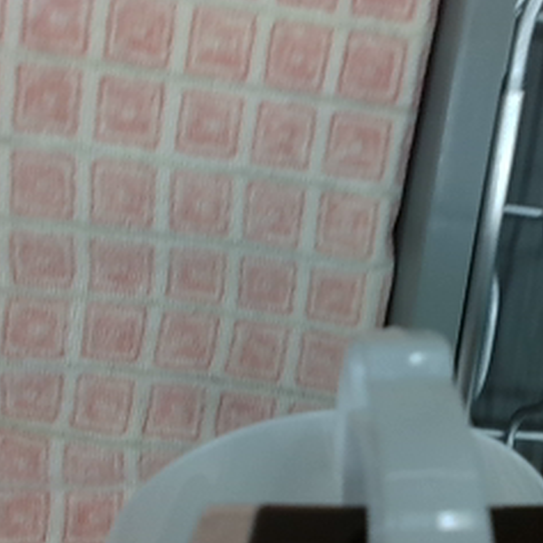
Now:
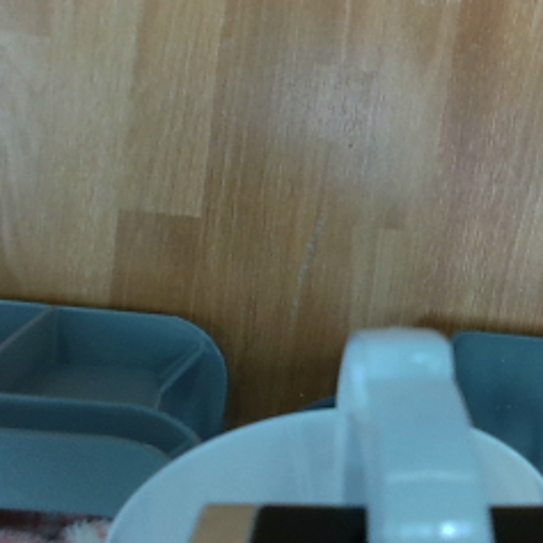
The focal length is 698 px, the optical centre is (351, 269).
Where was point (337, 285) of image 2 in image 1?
out of view
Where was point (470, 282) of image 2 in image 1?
out of view
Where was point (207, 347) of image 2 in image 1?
out of view
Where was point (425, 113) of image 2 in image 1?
out of view
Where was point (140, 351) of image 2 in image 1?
out of view
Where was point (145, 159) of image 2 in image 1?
out of view
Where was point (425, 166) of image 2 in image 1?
out of view
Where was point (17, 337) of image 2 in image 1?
out of view
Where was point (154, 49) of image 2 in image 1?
out of view
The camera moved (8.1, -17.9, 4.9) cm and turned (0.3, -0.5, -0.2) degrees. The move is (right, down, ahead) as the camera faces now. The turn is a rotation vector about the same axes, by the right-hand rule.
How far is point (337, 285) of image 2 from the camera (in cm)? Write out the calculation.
Match in image 1: out of view, so can't triangulate
Depth by eye: about 25.7 cm
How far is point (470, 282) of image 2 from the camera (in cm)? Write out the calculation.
Match in image 1: out of view, so can't triangulate
Depth by eye: about 26.5 cm
